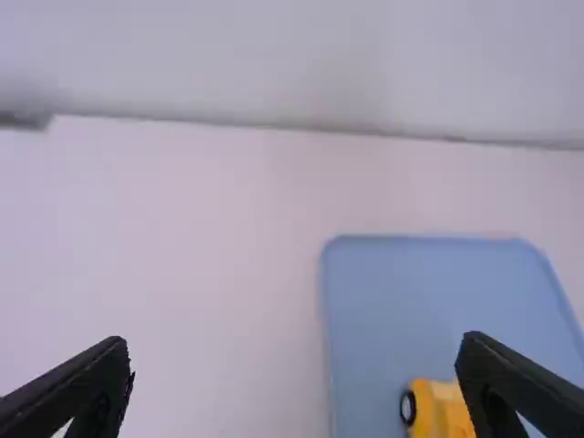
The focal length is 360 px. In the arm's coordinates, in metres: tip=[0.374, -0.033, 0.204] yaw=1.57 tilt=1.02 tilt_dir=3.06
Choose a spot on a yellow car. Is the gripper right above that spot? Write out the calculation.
Yellow car: at (432, 406)
Spot straight below the gripper: (258, 417)
Error right in the picture ≈ 0.135 m
Error up in the picture ≈ 0.006 m
Picture right, in the arm's axes = (cos(yaw), sin(yaw)) = (cos(1.57), sin(1.57)) = (0.001, 1.000)
Picture up, in the arm's axes = (-sin(yaw), cos(yaw)) = (-1.000, 0.001)
Move = error right · picture right + error up · picture up = 0.135 · (0.001, 1.000) + 0.006 · (-1.000, 0.001) = (-0.006, 0.135) m
Target = tip + move = (0.374, -0.033) + (-0.006, 0.135) = (0.368, 0.102) m
Distance to move = √((-0.006)² + 0.135²) = 0.135 m
Lined up (within 0.02 m)? 0.135 ≥ 0.02, so no
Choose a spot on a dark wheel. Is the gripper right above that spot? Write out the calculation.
Dark wheel: at (408, 399)
Spot straight below the gripper: (258, 417)
Error right in the picture ≈ 0.126 m
Error up in the picture ≈ 0.013 m
Picture right, in the arm's axes = (cos(yaw), sin(yaw)) = (cos(1.57), sin(1.57)) = (0.001, 1.000)
Picture up, in the arm's axes = (-sin(yaw), cos(yaw)) = (-1.000, 0.001)
Move = error right · picture right + error up · picture up = 0.126 · (0.001, 1.000) + 0.013 · (-1.000, 0.001) = (-0.013, 0.126) m
Target = tip + move = (0.374, -0.033) + (-0.013, 0.126) = (0.361, 0.093) m
Distance to move = √((-0.013)² + 0.126²) = 0.127 m
Lined up (within 0.02 m)? 0.127 ≥ 0.02, so no
